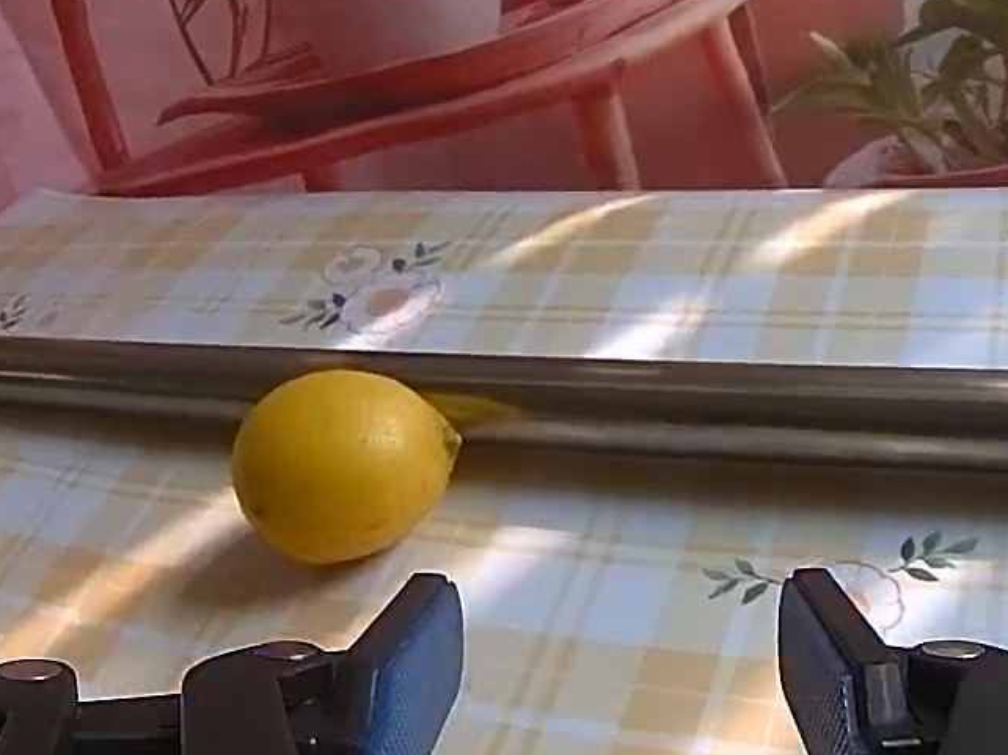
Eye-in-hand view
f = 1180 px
If a robot mixed up left and right and fetched what it thought was the right one of the long metal pole seen at (903, 418) and the lemon seen at (344, 460) in this image, which would it bring, the lemon seen at (344, 460) or the long metal pole seen at (903, 418)?
=> The lemon.
Imagine a barrier running down the left edge of the frame. Which would be nearer to it sideways, the long metal pole seen at (903, 418) or the lemon seen at (344, 460)?
=> The lemon.
